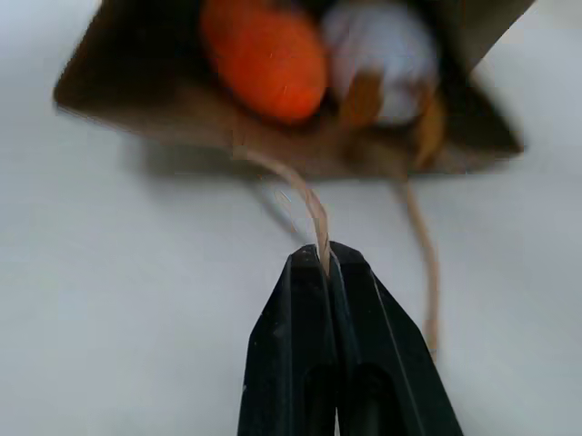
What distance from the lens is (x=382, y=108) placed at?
15.8 centimetres

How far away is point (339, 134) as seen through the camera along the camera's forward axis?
0.546ft

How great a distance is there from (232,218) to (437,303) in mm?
85

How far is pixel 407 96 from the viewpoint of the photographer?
15.6 centimetres

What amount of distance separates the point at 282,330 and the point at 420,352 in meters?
0.024

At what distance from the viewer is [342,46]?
6.10 inches

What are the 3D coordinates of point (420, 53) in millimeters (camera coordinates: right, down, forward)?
(57, -71, 154)

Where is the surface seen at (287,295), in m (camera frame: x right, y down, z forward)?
(0.000, 0.015, 0.070)

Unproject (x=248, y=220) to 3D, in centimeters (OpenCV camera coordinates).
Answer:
(-1.6, 0.1, 14.9)

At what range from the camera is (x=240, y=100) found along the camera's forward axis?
0.155m

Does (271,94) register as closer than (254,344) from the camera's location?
No

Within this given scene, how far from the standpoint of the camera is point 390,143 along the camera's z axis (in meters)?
0.169

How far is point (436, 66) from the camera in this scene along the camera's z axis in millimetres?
160

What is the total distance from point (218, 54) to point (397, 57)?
0.075 metres

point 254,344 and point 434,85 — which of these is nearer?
point 254,344

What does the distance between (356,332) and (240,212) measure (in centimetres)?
9.7

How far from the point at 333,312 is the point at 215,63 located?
0.124m

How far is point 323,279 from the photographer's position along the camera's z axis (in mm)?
76

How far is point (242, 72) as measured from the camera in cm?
14.8
